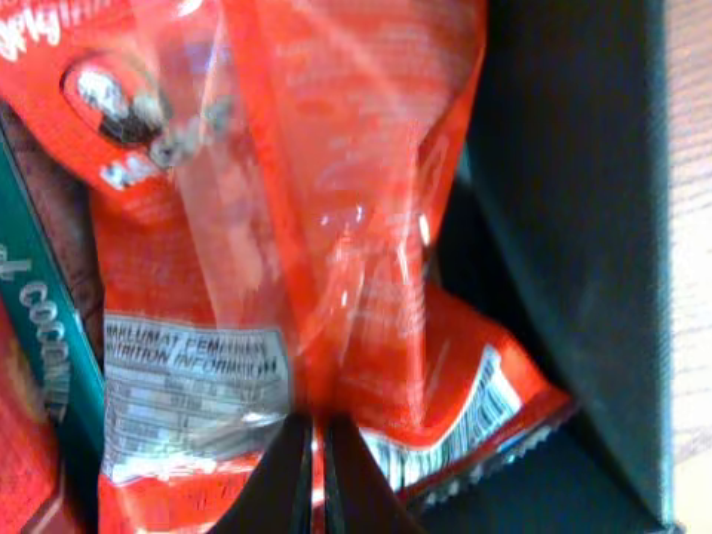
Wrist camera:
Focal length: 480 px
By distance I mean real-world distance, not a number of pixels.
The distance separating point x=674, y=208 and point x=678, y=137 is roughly 0.9 in.
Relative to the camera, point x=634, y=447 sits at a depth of 3.6 in.
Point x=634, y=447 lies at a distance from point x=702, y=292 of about 4.3 in.
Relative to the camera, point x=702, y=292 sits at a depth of 6.9 in.
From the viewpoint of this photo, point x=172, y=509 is 3.5 in away.
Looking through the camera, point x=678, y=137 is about 6.2 in away.
